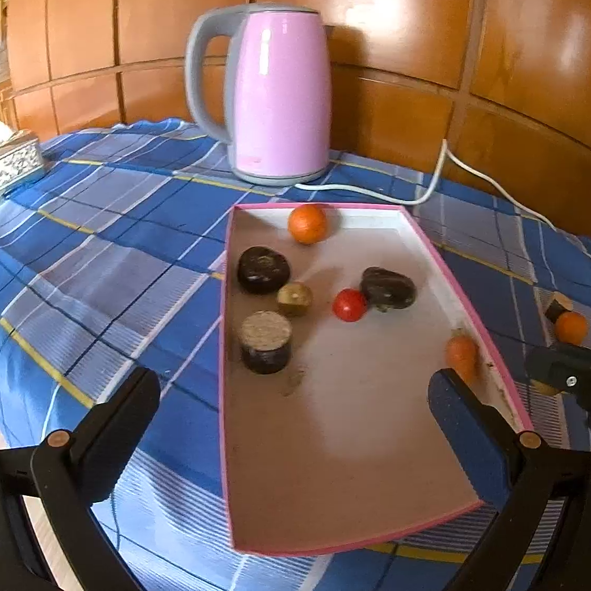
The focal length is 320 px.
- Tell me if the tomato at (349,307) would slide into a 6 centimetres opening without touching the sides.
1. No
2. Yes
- 2. Yes
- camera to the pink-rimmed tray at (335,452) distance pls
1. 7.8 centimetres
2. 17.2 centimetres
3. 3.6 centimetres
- 2. 17.2 centimetres
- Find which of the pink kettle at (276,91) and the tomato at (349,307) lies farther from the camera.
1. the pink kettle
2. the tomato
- 1. the pink kettle
